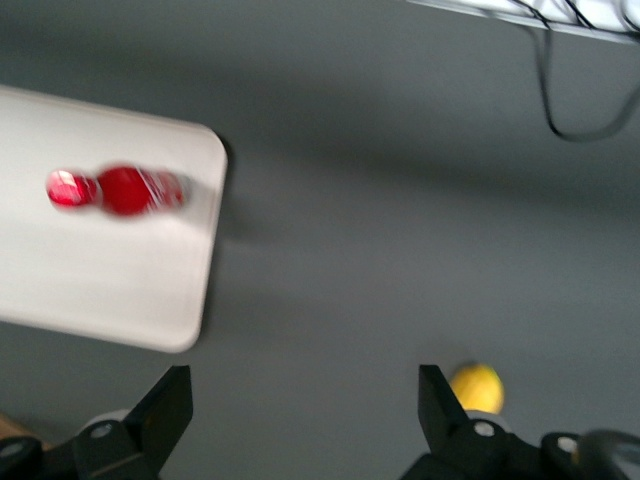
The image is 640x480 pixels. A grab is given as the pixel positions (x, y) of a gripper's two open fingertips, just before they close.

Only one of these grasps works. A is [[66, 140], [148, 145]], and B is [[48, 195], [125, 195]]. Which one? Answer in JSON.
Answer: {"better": "B", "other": "misses"}

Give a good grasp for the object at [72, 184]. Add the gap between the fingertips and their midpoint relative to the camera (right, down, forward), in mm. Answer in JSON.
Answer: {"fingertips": [[86, 161], [87, 223]], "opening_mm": 49, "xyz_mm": [-191, -39, 307]}

